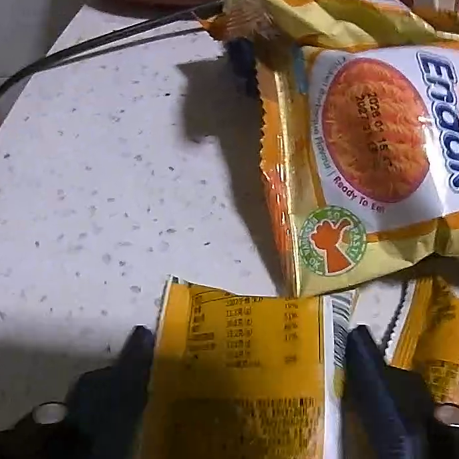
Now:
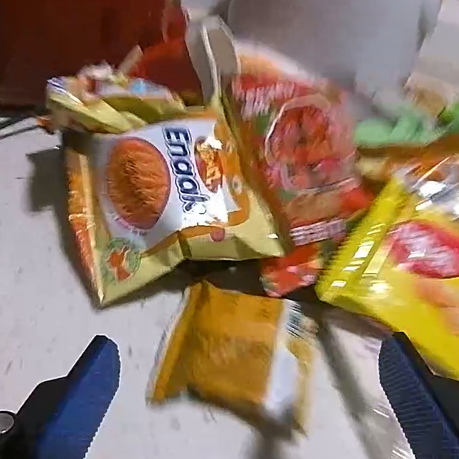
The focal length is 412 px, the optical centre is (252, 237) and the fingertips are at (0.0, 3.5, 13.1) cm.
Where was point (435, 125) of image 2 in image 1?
out of view
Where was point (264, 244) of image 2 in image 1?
out of view
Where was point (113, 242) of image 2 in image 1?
[326, 210]
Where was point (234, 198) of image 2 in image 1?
out of view
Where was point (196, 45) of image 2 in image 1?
out of view
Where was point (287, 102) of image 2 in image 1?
out of view
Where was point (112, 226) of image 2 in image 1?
[327, 188]
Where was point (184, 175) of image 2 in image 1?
[450, 131]
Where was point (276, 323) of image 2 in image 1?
out of view
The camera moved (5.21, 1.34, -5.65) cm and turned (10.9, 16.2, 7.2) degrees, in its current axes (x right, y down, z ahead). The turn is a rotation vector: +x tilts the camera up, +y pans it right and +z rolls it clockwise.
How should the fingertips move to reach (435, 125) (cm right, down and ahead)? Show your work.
Same point in image 1: out of view, so can't triangulate
Depth ≈ 28.5 cm
Right of the camera ≈ 14.1 cm
Down from the camera ≈ -8.6 cm
From the fingertips = (right, down, depth) - fingertips = (14.1, -8.6, 28.5) - (0.0, 3.5, 13.1) = (14.1, -12.1, 15.4) cm
Is that point where the fingertips would close? no
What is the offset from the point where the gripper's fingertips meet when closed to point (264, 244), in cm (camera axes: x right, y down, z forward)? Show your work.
Same point in image 1: out of view, so can't triangulate
Depth ≈ 18.7 cm
Right of the camera = (x - centre x) × depth / focal length = (264 - 252) × 18.7 / 412 = 0.5 cm
Down from the camera = (y - centre y) × depth / focal length = (244 - 237) × 18.7 / 412 = 0.3 cm
From the fingertips = (right, down, depth) - fingertips = (0.5, 0.3, 18.7) - (0.0, 3.5, 13.1) = (0.5, -3.2, 5.6) cm
Is that point where the fingertips would close? no
